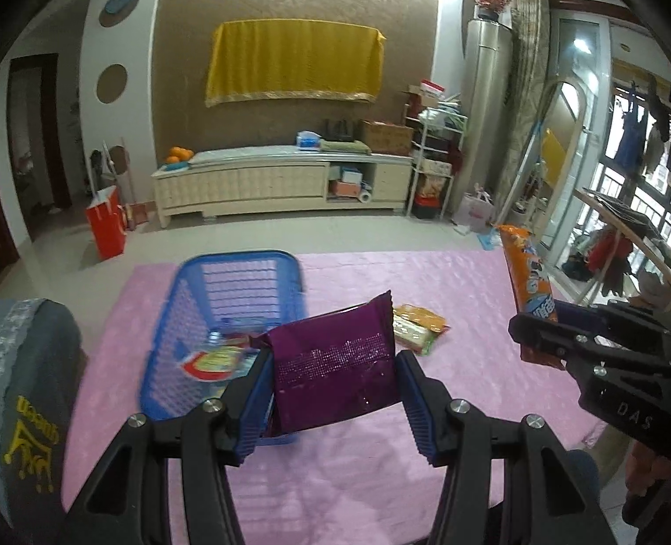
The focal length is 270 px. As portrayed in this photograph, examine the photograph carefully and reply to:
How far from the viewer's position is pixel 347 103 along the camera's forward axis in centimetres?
161.1

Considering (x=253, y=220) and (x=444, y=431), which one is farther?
(x=253, y=220)

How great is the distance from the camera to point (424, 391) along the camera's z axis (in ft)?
0.266

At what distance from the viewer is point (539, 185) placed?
1.961 metres

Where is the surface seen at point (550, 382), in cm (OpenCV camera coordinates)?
(39.7, 19.7, 34.3)

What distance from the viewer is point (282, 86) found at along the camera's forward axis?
1393 millimetres

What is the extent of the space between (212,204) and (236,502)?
161.4cm

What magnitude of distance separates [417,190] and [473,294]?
1.379 metres

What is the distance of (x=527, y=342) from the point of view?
0.117 m

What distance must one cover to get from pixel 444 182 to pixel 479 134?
456 mm

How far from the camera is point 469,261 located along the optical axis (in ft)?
2.097

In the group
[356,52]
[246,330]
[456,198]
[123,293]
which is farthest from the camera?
[456,198]

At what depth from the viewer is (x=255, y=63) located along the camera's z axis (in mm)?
1244

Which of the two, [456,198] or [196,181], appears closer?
[196,181]

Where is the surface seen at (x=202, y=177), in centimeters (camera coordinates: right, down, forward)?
(-78.6, -57.3, 138.8)

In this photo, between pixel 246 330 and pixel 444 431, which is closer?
pixel 444 431

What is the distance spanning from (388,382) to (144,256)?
159.9 cm

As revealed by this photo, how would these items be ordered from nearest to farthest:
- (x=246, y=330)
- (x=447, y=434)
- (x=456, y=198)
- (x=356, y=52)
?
(x=447, y=434) < (x=246, y=330) < (x=356, y=52) < (x=456, y=198)

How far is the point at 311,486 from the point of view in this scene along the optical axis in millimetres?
230

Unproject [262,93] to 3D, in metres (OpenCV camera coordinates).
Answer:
(-0.461, -1.144, 1.384)

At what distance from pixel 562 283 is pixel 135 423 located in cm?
216.6

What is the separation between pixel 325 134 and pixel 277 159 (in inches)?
17.58

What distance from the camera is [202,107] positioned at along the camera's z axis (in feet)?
4.597
